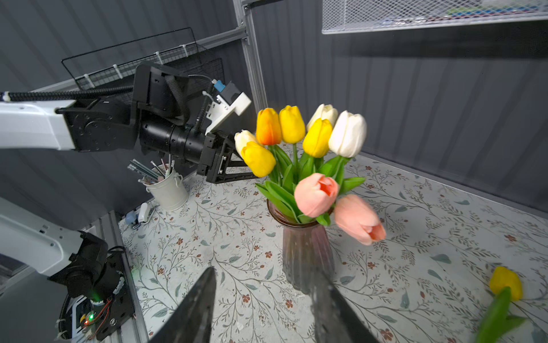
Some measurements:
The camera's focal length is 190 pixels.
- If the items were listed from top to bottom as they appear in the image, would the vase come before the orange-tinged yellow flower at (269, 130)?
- no
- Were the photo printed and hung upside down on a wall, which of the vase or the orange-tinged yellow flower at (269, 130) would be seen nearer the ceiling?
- the vase
